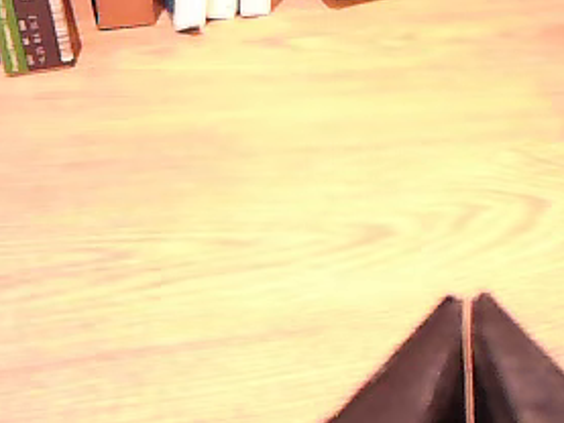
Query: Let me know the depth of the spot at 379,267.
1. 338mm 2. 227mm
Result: 1. 338mm
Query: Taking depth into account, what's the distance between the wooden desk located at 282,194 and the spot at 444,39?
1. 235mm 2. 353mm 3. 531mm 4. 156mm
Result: 4. 156mm
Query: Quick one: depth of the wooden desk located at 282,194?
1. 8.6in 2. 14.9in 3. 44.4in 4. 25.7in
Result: 2. 14.9in
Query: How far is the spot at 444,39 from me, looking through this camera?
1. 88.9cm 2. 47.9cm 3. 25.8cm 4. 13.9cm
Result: 2. 47.9cm
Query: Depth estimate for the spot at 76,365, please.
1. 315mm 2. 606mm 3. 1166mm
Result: 1. 315mm
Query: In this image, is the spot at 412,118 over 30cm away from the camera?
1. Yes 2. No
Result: 1. Yes
